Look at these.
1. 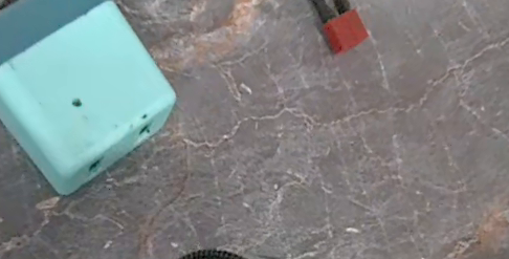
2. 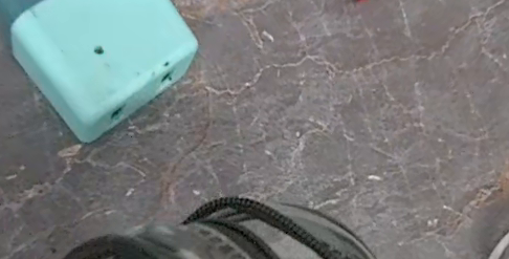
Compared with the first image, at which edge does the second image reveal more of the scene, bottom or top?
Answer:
bottom
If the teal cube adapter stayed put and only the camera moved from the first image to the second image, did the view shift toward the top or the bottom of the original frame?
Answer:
the bottom
